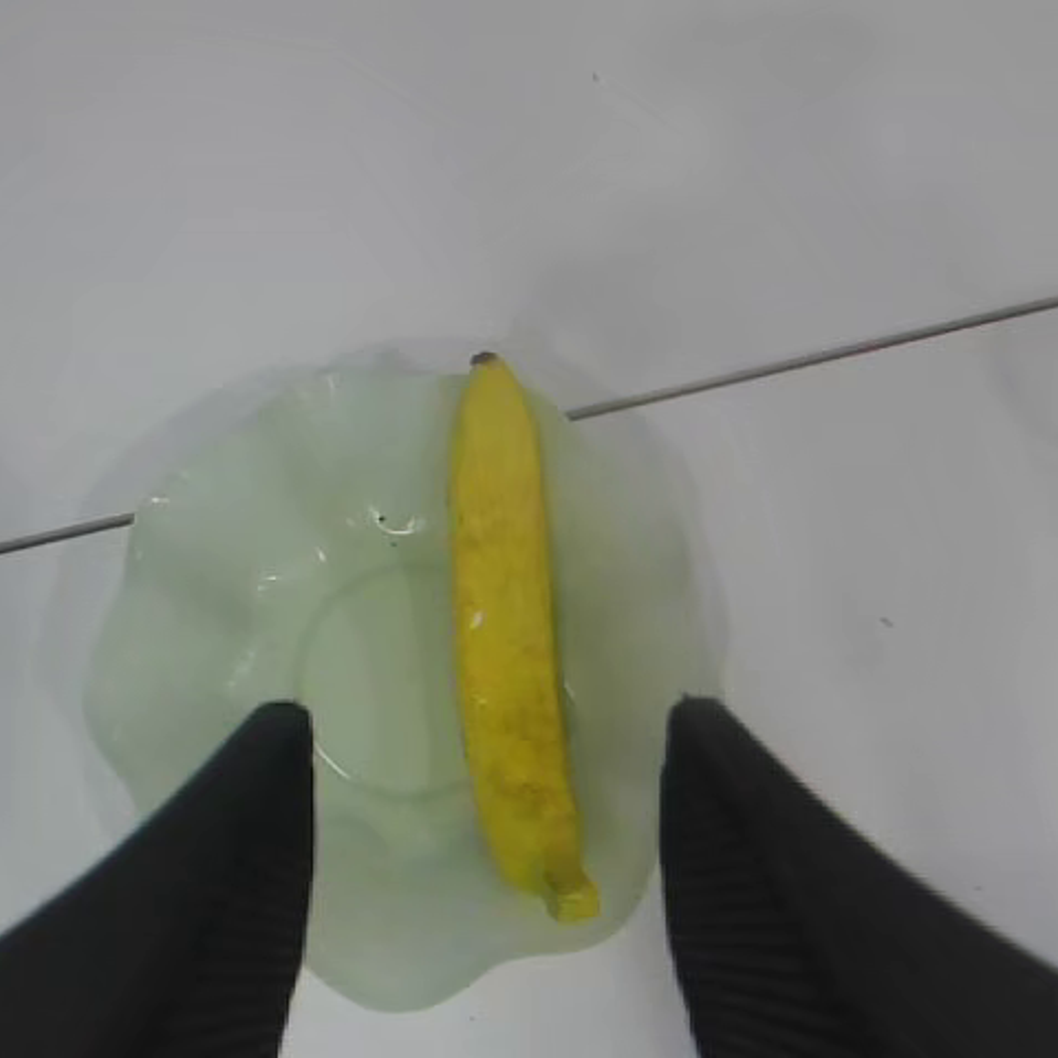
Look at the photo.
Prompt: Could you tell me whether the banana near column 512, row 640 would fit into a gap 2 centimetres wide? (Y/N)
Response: N

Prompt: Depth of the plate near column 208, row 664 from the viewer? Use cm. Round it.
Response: I'd say 40 centimetres.

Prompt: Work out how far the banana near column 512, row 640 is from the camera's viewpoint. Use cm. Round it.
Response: Close to 39 centimetres.

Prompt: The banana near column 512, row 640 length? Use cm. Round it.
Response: Best guess, 19 centimetres.

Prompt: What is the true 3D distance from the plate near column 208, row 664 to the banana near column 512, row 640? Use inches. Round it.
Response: Roughly 4 inches.

